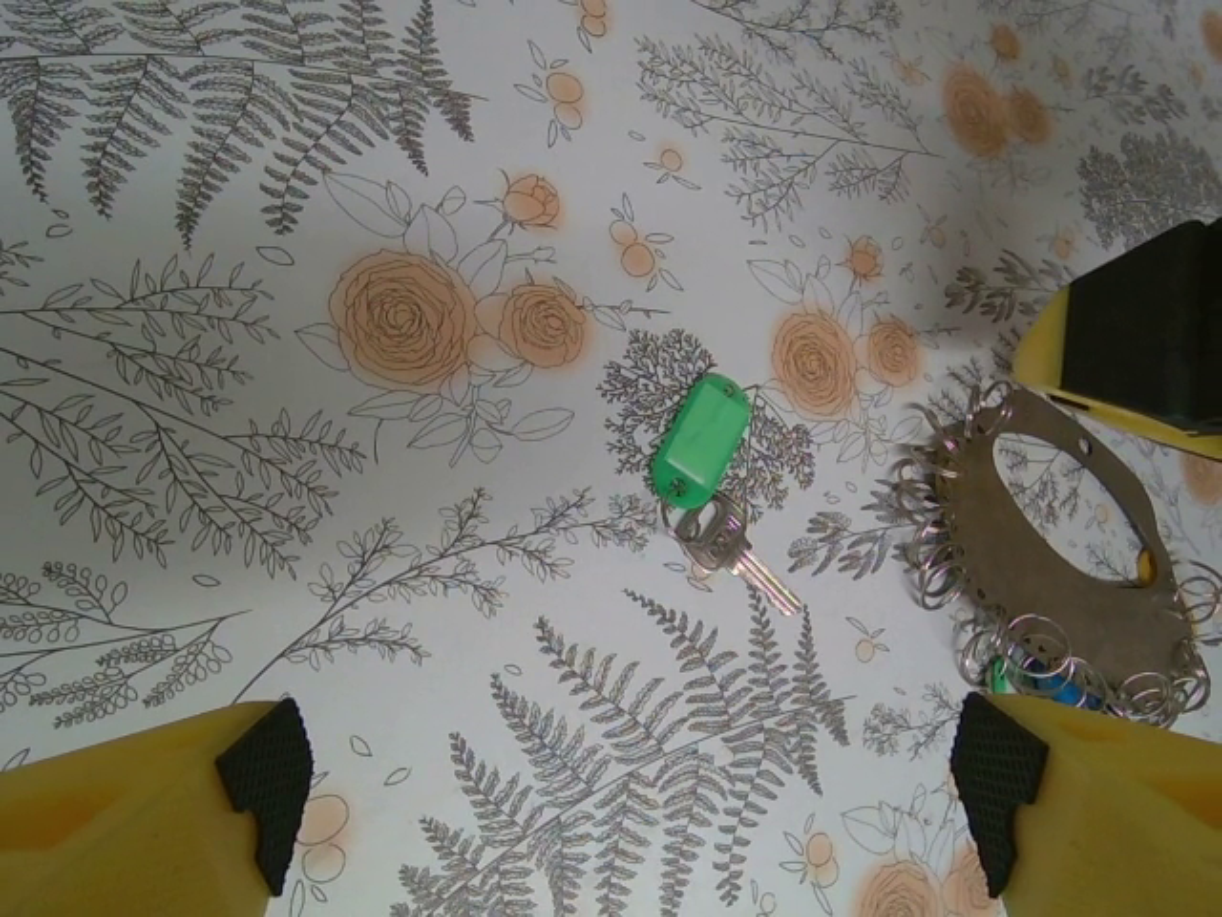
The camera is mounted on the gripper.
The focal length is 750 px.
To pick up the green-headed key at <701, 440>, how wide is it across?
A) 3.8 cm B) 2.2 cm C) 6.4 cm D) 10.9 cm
B
